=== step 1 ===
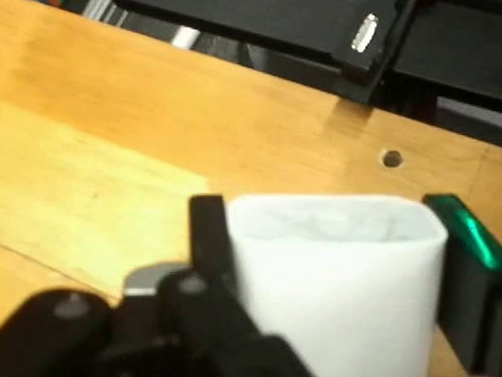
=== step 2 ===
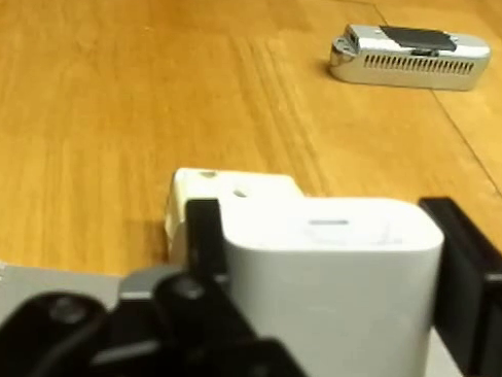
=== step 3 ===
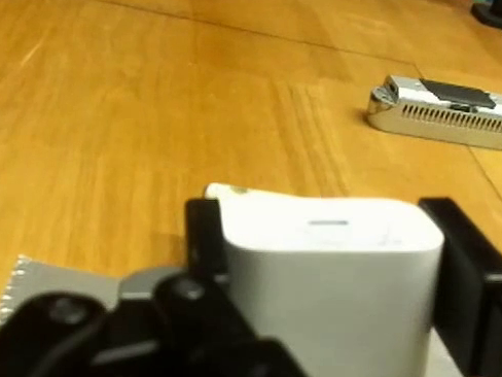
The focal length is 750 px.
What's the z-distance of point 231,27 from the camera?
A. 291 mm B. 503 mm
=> B. 503 mm
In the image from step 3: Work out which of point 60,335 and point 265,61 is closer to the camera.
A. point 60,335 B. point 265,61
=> A. point 60,335
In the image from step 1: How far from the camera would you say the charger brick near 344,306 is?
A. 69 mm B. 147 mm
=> B. 147 mm
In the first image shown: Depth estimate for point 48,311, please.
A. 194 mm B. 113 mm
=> B. 113 mm
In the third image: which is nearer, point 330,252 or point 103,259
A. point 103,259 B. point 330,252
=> B. point 330,252
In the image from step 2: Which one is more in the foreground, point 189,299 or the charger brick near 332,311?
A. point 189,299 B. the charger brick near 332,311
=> A. point 189,299
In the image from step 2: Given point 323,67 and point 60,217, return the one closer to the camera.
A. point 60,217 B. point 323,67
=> A. point 60,217
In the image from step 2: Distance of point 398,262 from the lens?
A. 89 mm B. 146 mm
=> B. 146 mm
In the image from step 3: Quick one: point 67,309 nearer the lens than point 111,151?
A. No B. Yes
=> B. Yes
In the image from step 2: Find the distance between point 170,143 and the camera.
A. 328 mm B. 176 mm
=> A. 328 mm
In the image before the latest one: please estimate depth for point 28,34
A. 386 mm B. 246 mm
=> A. 386 mm
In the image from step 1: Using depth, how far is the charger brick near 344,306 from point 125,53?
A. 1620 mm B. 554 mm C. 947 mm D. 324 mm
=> D. 324 mm
